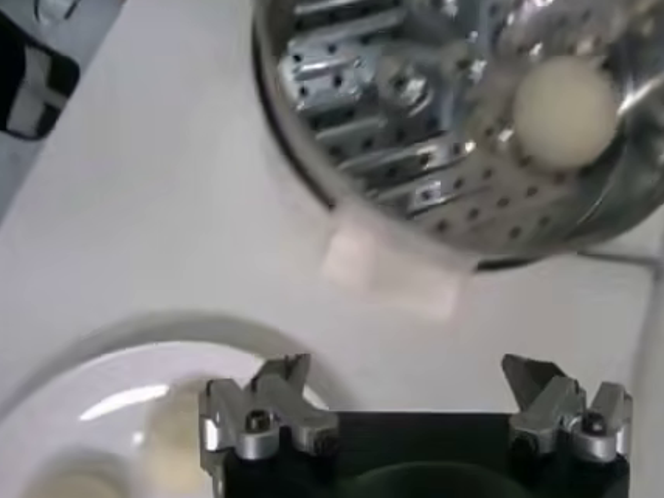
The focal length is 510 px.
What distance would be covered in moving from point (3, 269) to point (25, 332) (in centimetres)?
5.5

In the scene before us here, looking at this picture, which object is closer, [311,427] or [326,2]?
[311,427]

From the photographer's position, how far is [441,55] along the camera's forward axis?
35.6 centimetres

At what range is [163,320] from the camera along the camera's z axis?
1.466ft

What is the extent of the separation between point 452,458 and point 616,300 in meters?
0.445

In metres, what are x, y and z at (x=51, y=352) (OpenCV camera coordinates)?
(-0.223, 0.083, 0.432)

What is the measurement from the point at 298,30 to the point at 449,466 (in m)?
0.296

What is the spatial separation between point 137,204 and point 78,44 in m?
0.700

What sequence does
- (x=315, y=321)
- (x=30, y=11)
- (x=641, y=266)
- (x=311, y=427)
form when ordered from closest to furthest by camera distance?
(x=311, y=427) < (x=315, y=321) < (x=641, y=266) < (x=30, y=11)

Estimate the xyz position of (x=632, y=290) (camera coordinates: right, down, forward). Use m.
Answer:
(0.317, 0.044, 0.505)

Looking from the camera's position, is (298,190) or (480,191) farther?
(298,190)

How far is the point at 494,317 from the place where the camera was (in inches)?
19.07

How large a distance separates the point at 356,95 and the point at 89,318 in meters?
0.286

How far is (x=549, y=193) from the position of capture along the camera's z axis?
0.350m

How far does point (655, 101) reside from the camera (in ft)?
1.044

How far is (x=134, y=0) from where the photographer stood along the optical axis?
485 mm

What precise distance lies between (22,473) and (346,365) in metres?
0.259

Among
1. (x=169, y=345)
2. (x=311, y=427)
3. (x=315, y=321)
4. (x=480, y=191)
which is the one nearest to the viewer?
(x=311, y=427)

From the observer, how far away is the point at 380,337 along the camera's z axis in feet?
1.537

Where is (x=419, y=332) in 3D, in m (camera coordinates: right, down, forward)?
(0.083, 0.079, 0.473)

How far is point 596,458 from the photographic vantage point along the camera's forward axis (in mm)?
139

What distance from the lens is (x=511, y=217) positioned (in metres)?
0.345

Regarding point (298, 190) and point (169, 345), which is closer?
point (169, 345)
